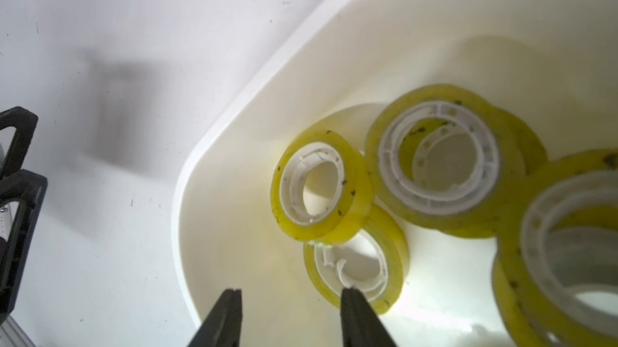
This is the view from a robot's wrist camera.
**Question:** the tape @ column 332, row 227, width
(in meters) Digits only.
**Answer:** 0.049

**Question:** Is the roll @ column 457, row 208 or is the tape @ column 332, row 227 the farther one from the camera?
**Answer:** tape

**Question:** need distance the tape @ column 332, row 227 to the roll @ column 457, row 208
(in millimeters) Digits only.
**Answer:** 45

